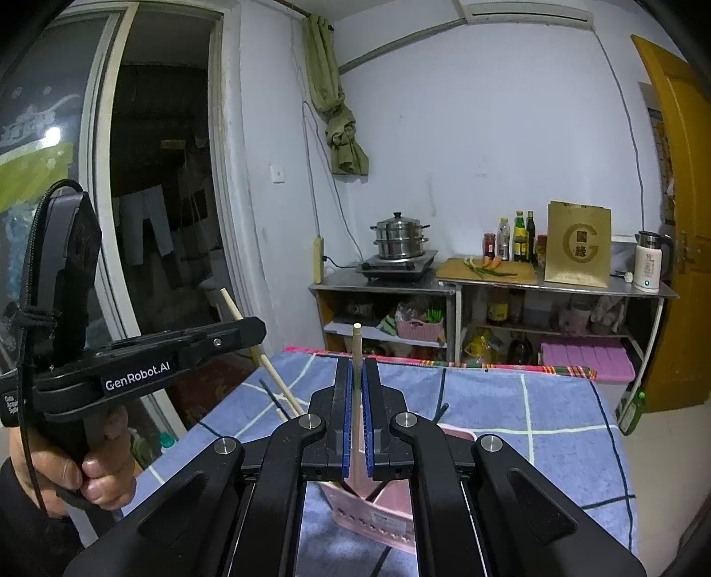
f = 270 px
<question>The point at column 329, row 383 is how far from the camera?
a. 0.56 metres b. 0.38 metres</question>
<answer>a. 0.56 metres</answer>
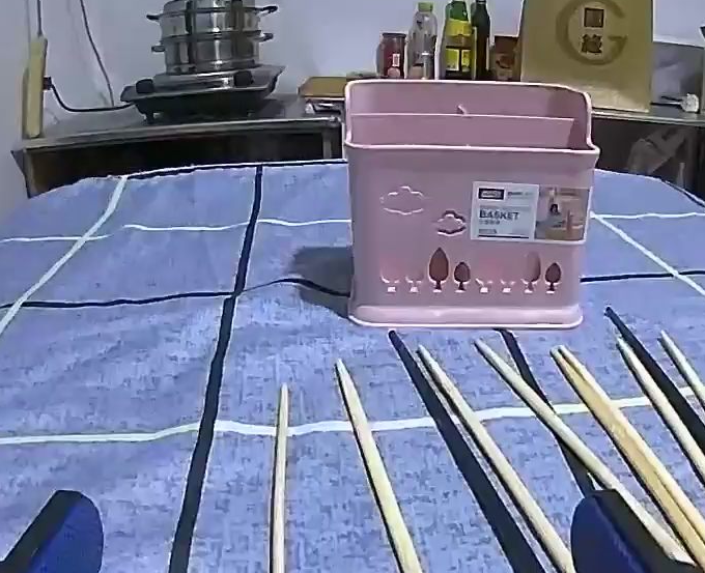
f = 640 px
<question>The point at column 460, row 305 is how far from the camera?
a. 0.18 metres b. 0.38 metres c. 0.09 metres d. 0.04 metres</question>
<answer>b. 0.38 metres</answer>
